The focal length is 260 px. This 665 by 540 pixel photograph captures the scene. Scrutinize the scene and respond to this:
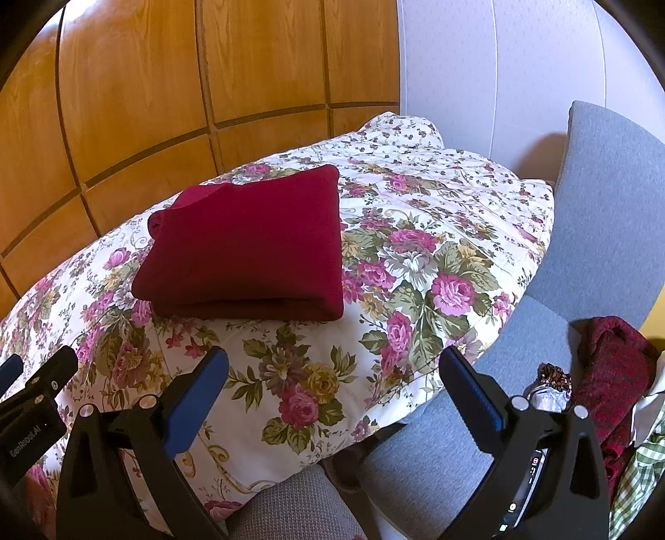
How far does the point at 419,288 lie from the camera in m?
0.268

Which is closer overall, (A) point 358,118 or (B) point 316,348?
(B) point 316,348

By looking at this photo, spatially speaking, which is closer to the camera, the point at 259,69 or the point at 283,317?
the point at 283,317

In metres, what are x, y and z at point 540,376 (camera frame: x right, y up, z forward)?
(0.402, -0.190, 0.343)

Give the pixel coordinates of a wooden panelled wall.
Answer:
(166, 83)

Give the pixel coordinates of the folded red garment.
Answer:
(249,245)

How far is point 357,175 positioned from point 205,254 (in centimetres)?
40.4

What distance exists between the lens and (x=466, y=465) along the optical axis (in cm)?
25.7

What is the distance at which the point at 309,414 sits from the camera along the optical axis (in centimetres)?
19.0

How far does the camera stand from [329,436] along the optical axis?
0.626 ft

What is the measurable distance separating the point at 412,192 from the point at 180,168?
563 millimetres

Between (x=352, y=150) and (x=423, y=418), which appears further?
(x=352, y=150)

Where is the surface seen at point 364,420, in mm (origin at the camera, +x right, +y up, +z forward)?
(33, -143, 228)

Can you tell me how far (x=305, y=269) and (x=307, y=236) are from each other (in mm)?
41

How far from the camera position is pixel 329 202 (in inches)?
11.65

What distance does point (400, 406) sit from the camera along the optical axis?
0.797 ft

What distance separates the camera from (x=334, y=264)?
0.232 metres

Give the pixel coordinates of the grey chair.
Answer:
[603,208]

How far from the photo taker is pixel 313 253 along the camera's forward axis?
0.230 m

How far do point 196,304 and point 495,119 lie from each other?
0.986m
